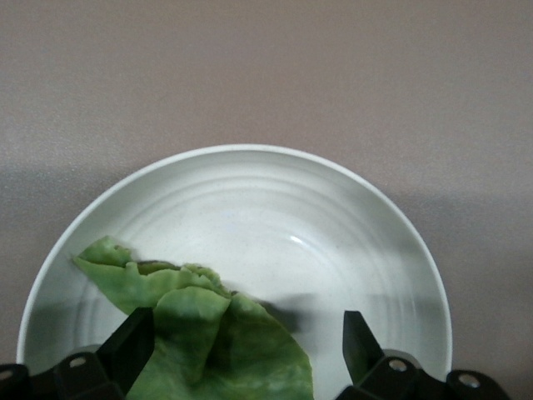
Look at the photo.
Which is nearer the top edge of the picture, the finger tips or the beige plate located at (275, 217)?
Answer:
The beige plate located at (275, 217).
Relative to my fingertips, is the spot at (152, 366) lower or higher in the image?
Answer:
Lower.
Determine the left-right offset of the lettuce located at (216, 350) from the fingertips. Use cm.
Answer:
1.5 cm left.
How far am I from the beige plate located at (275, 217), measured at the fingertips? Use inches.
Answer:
About 2.2 in.
